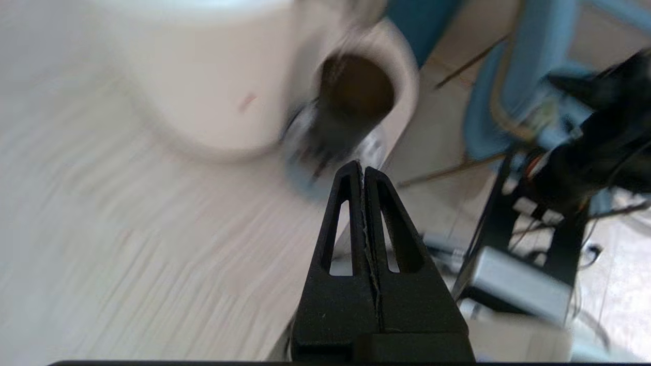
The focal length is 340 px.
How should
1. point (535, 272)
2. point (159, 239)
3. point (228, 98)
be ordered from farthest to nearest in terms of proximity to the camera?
point (535, 272) > point (159, 239) > point (228, 98)

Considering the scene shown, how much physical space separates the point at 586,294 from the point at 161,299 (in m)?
1.628

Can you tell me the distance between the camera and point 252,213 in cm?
41.7

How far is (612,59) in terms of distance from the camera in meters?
1.034

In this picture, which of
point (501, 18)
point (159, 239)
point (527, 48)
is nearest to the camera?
point (159, 239)

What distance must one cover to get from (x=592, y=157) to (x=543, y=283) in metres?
0.192

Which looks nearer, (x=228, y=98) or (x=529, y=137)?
(x=228, y=98)

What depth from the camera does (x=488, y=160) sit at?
91.6 cm

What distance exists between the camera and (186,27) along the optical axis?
0.769 ft

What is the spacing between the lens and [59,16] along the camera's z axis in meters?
0.468

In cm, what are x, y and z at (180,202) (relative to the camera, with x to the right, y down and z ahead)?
(-17.5, 2.4, 40.8)

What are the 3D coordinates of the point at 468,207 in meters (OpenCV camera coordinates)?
(0.579, 0.098, 1.357)

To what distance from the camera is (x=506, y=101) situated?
766 mm

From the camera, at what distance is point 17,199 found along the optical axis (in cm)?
38.0

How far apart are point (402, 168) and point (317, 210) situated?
1020 mm

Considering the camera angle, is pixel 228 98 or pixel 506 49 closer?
pixel 228 98

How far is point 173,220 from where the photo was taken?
1.310 ft

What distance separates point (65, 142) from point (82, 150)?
0.023m

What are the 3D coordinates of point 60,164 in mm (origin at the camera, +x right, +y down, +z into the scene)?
(-315, -22, 401)

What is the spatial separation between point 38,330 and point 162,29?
1.082 feet

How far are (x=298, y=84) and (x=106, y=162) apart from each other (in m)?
0.255

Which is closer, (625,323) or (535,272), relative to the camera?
(535,272)

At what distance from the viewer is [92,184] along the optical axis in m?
0.399
